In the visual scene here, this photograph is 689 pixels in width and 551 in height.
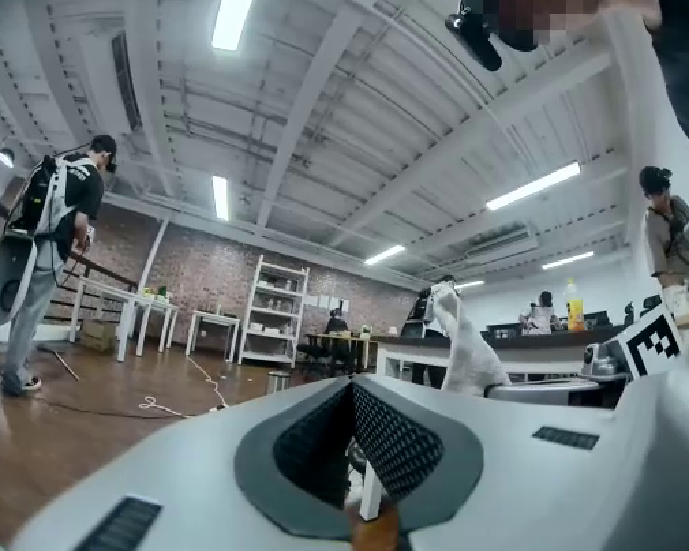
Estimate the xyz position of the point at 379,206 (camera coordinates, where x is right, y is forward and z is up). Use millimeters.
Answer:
(559, 3133, 1098)

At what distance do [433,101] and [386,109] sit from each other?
0.507 metres

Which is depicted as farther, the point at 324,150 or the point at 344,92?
the point at 324,150

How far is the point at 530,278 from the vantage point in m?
4.439

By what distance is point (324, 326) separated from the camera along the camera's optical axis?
15.648ft

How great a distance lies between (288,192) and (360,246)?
2284 mm

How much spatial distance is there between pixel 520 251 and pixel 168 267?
7.618m

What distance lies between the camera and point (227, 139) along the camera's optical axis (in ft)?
7.747

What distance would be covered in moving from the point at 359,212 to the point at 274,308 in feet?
8.104

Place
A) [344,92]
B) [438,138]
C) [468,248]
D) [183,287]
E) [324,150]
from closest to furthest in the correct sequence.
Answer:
[344,92], [438,138], [324,150], [183,287], [468,248]

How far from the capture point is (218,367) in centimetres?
267.5

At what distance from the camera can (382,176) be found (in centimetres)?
288.2

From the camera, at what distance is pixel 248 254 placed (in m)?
4.284

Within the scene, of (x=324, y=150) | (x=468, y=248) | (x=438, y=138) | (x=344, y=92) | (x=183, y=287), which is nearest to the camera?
(x=344, y=92)

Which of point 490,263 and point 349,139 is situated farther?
point 490,263

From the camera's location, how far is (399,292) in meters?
6.211

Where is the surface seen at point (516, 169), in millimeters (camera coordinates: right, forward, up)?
(2432, 2187, 1509)

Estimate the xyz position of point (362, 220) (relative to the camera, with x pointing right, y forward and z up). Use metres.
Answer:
(0.313, 3.577, 0.989)

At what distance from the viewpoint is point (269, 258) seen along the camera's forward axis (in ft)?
14.809

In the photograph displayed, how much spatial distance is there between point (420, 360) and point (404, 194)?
272.6 cm

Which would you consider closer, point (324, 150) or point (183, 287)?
point (324, 150)

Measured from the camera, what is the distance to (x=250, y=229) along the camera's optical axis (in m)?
4.128

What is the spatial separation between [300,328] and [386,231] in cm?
289.1
